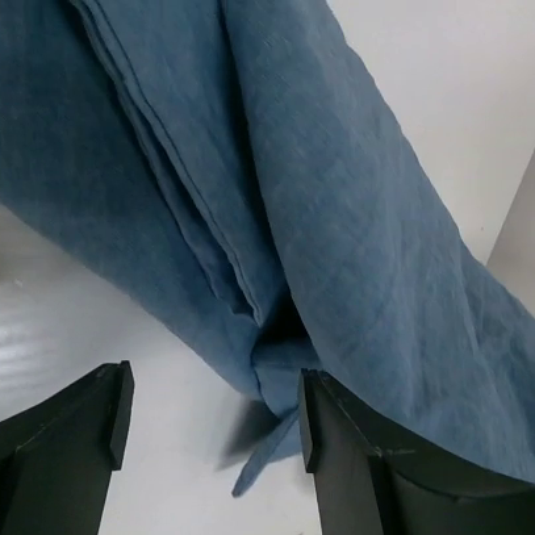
> Is the cloth at [338, 197] positioned to the left or right of the gripper in this frame? Reply in plain English.
Right.
